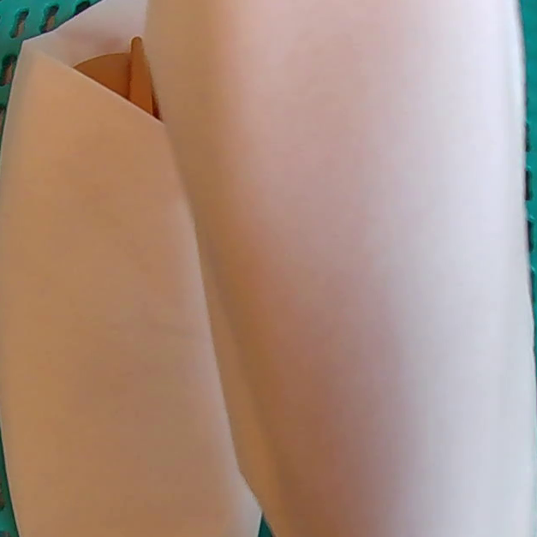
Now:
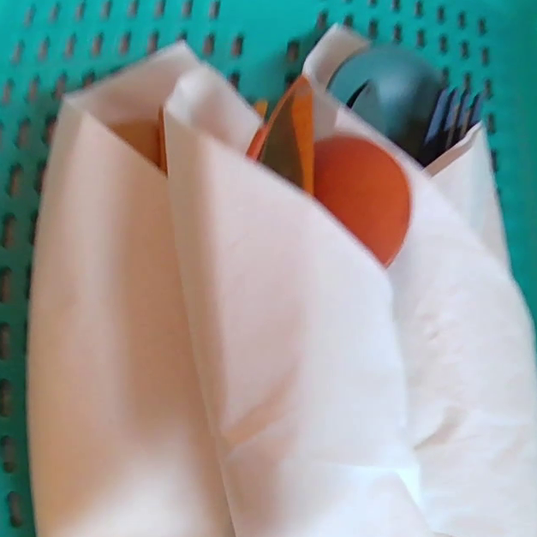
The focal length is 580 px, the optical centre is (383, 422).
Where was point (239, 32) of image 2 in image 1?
out of view
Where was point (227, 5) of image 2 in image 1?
out of view
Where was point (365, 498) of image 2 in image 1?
hidden
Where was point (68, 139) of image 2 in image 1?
[15, 76]
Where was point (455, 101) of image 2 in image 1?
hidden
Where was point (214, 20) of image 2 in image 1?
out of view
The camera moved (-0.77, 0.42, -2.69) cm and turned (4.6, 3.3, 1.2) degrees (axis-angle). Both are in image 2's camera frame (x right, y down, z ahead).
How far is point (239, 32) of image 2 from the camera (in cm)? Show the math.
Same point in image 1: out of view, so can't triangulate
Depth by eye ≈ 14.4 cm
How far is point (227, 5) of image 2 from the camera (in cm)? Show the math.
Same point in image 1: out of view, so can't triangulate
Depth by eye ≈ 14.1 cm
